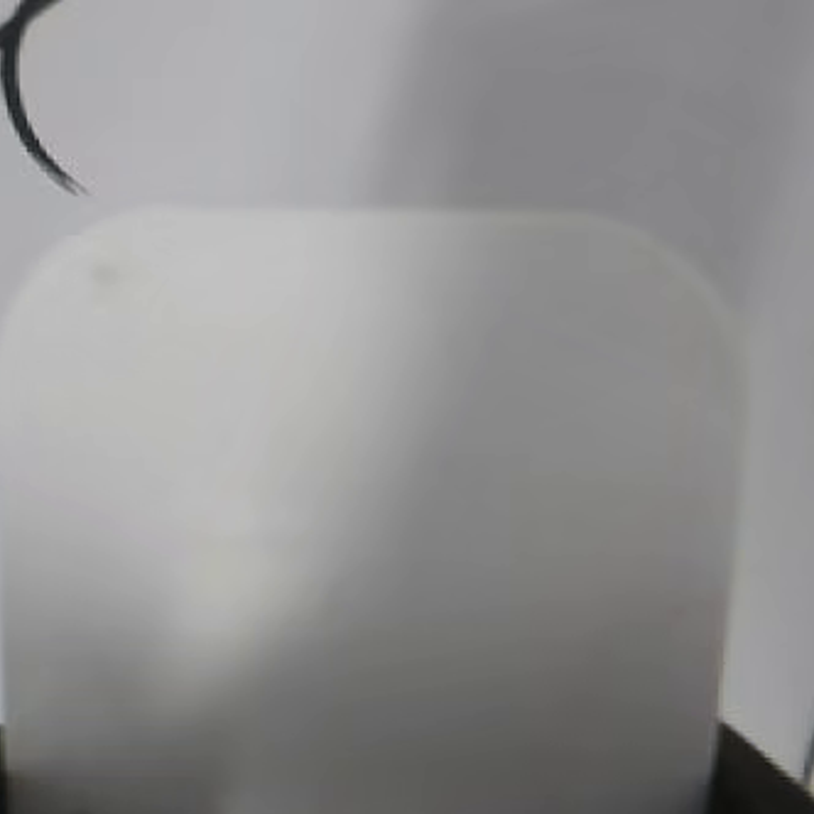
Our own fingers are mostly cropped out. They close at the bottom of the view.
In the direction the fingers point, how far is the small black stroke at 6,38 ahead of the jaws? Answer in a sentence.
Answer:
To be level with the small black stroke at 6,38, the gripper must still advance 0.191 meters.
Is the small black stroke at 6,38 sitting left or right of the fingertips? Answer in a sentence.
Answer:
Horizontally, the small black stroke at 6,38 is offset from the gripper to the left.
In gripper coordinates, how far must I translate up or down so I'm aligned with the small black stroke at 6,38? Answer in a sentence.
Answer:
In the end effector's frame, the vertical correction needed to align with the small black stroke at 6,38 is 0.064 meters up.
